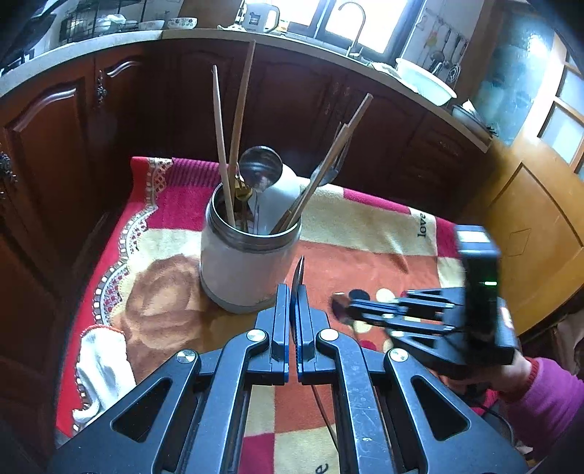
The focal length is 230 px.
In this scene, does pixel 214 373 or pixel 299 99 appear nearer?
pixel 214 373

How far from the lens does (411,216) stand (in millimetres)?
410

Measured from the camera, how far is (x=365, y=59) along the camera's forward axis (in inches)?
40.58

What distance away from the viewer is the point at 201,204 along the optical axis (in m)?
0.313

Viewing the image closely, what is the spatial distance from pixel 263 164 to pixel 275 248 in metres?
0.076

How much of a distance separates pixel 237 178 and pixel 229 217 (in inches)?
1.46

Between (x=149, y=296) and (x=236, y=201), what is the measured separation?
0.524 ft

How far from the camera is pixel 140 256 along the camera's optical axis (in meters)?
0.256

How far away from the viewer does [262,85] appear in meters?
0.755

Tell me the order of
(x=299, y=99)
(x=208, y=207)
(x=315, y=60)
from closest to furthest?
(x=208, y=207) < (x=315, y=60) < (x=299, y=99)

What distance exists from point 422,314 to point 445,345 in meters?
0.070

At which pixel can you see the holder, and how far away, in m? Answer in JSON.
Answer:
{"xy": [248, 262], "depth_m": 0.183}

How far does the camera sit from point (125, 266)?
240 millimetres

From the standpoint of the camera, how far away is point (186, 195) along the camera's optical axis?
12.26 inches

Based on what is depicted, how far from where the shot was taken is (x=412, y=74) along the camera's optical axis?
0.730m

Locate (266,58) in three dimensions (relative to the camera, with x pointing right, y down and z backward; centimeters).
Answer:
(-8.6, -70.1, -66.5)

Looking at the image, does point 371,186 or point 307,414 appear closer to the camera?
point 307,414

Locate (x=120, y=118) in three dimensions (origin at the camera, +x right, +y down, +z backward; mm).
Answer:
(-638, -459, -585)
